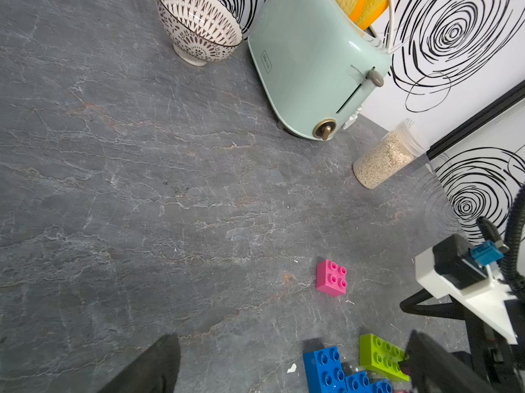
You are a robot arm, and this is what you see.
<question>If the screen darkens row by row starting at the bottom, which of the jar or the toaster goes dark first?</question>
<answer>The jar.</answer>
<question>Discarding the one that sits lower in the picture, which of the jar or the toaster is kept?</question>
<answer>The toaster.</answer>
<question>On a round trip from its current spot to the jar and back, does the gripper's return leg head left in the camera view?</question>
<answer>Yes.</answer>
